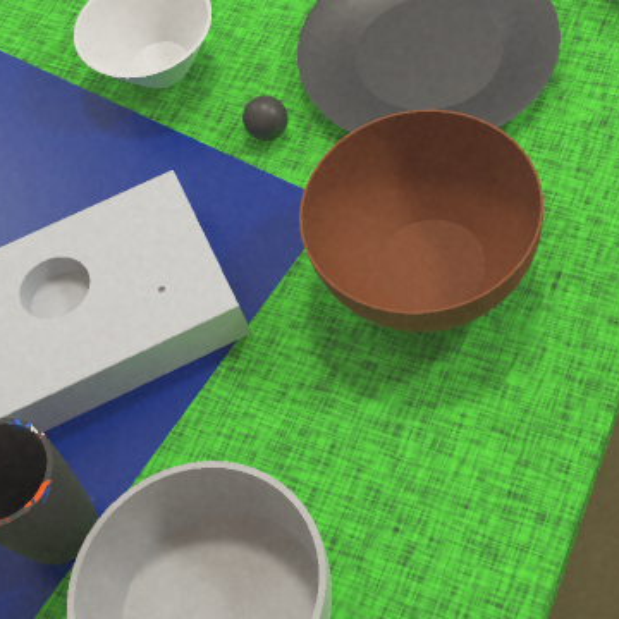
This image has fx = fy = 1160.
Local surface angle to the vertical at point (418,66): 90°
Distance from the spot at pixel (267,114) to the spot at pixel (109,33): 14.0 cm
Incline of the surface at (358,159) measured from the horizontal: 76°
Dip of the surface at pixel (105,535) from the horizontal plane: 86°
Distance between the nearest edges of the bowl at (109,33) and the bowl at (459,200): 14.0 cm
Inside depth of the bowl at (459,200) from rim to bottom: 6.3 cm
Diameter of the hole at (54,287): 4.3 cm
